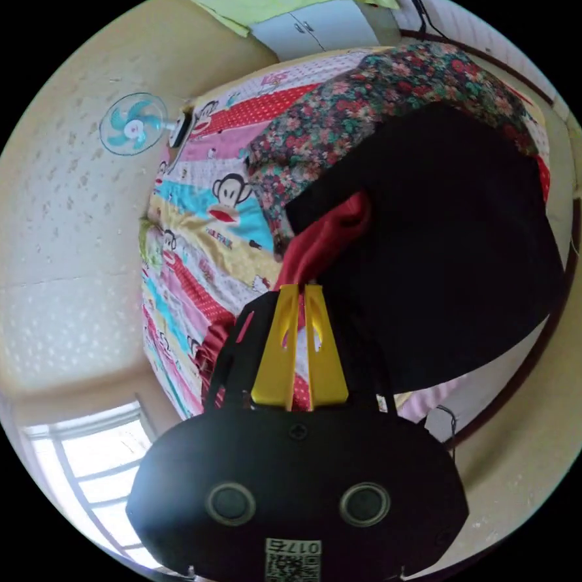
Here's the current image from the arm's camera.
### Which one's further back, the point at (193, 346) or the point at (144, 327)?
point at (144, 327)

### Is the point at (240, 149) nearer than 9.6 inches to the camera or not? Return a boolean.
False

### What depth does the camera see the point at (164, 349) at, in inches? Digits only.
41.5

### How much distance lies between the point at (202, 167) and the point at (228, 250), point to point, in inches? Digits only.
14.8

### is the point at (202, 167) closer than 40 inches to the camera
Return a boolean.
True

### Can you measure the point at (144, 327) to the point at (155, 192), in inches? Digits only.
44.0

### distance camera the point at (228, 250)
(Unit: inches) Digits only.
19.2

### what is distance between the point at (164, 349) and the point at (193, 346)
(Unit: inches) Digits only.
22.5

